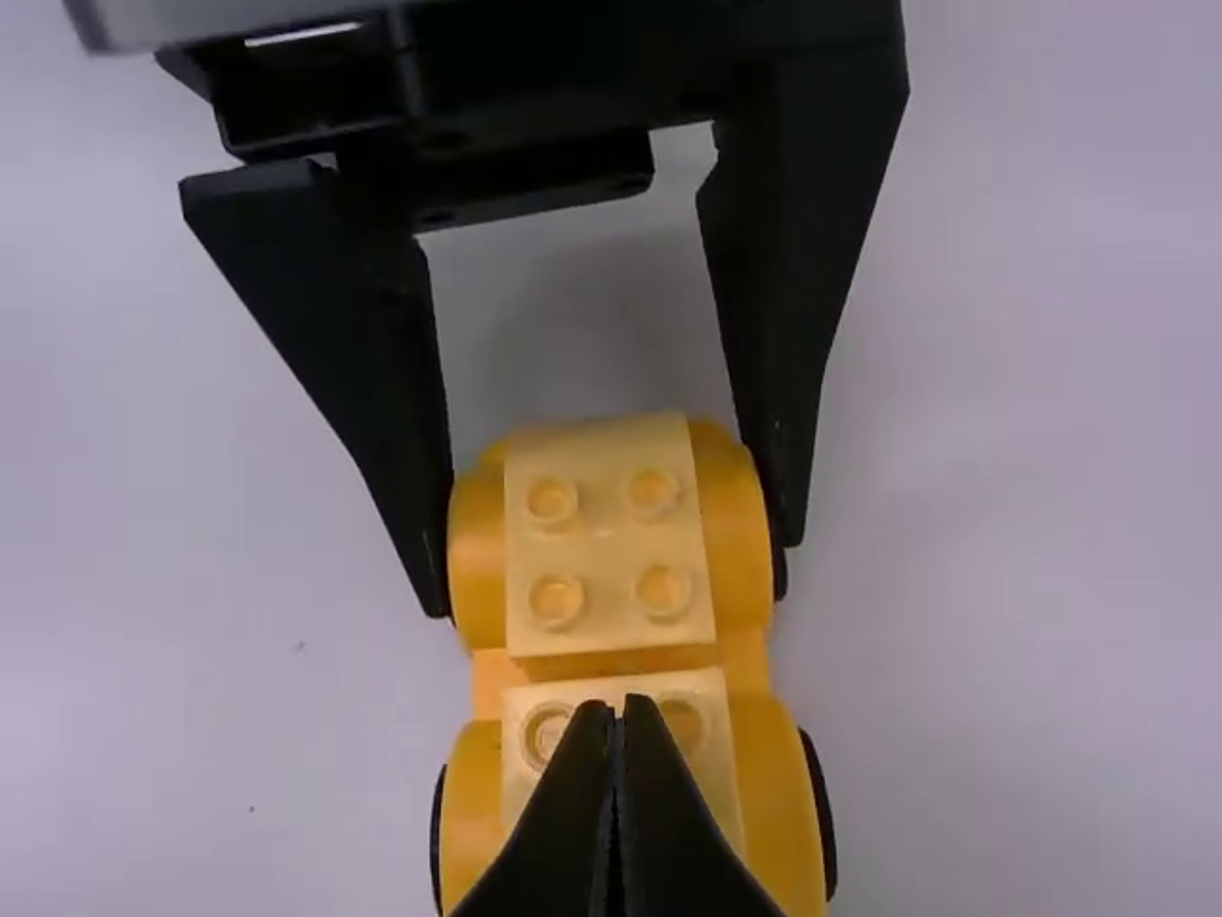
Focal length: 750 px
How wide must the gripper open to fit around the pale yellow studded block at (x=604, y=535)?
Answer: A grasp on the pale yellow studded block at (x=604, y=535) requires a jaw opening of about 3.1cm.
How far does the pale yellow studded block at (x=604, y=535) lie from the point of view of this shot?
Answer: The z-distance from the camera to the pale yellow studded block at (x=604, y=535) is 11.7cm.
